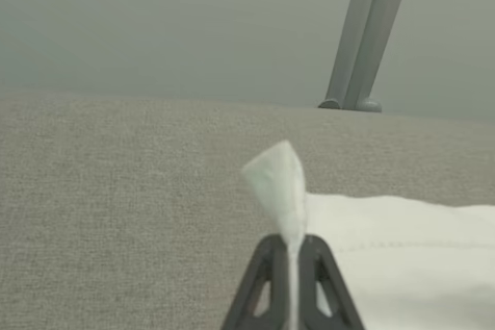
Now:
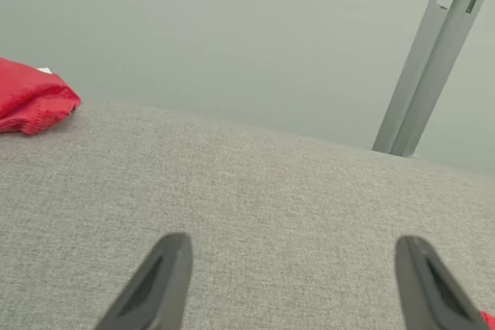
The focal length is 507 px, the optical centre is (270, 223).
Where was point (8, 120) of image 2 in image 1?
out of view
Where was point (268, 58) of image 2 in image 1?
[200, 10]
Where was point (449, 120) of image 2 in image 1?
[403, 54]
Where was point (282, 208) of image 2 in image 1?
[225, 208]
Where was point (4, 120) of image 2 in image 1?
out of view
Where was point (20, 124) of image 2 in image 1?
out of view
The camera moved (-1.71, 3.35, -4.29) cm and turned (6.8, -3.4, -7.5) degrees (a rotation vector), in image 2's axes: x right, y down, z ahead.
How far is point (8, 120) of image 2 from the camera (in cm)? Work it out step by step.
Same point in image 1: out of view, so can't triangulate
Depth ≈ 32.4 cm
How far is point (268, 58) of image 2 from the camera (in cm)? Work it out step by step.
Same point in image 1: (200, 10)
Lens distortion: small
Without the rotation = (200, 10) rotated by (-6.8, 3.4, 7.5) degrees = (256, 73)
Disparity in y = 73 - 58 = 15 px
Pixels from centre = 73 - 223 = -150 px
Depth = (focal length · move down - pixels from centre · move ahead) / disparity = (507 · 3.35 - (-150) · (-4.29)) / 15 = (1698.45 - 643.5) / 15 = 1054.95 / 15 = 70.3 cm
